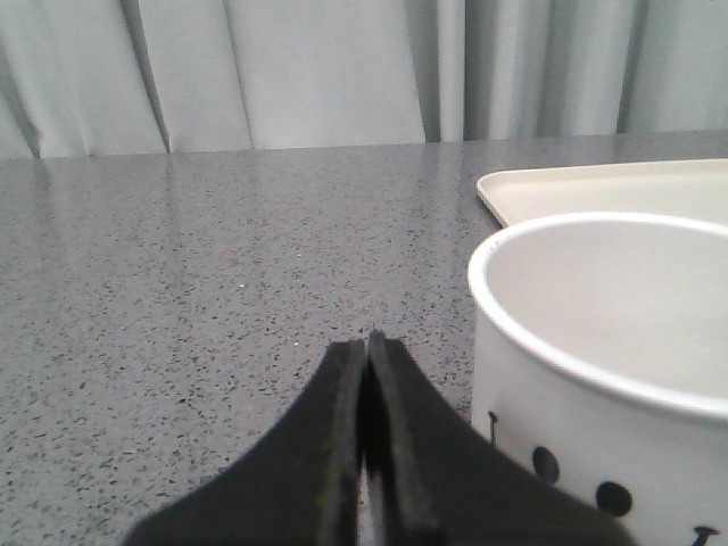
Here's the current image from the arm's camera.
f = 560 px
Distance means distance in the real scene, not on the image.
Input: How far from point [320, 493] is point [203, 522]? Answer in a sentence.
Output: The actual distance between point [203, 522] and point [320, 493] is close to 13 mm.
Input: depth check: point [203, 522] beyond point [681, 179]? Write 1 for yes and 0 for no.
Output: 0
Input: Give the depth of point [77, 327] relative to the camera. Tell me briefly.
Output: By my estimate, point [77, 327] is 286 mm from the camera.
Input: Which is further off, point [429, 30] or point [320, 493]? Answer in a sentence.
Output: Between point [429, 30] and point [320, 493], the greater distance from the camera belongs to point [429, 30].
